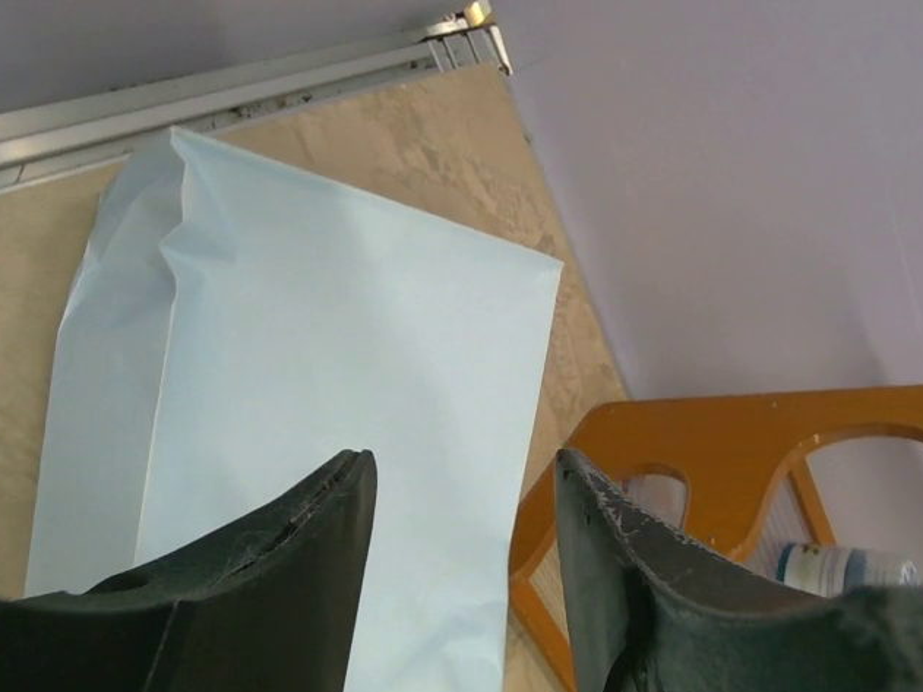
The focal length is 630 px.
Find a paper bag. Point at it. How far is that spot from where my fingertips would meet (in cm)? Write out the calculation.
Where the fingertips would meet: pixel (463, 459), depth ≈ 14.8 cm
Paper bag: pixel (302, 322), depth ≈ 24.6 cm
Ahead = object depth - fingertip depth = 24.6 - 14.8 = 9.8 cm
Right of the fingertips ≈ -6.8 cm
Down from the fingertips ≈ -3.7 cm
Straight-line distance = √(ahead² + right² + down²) = √(9.8² + (-6.8)² + (-3.7)²) = 12.5 cm
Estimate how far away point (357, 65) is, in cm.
43.5
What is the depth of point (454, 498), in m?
0.307
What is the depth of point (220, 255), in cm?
22.7
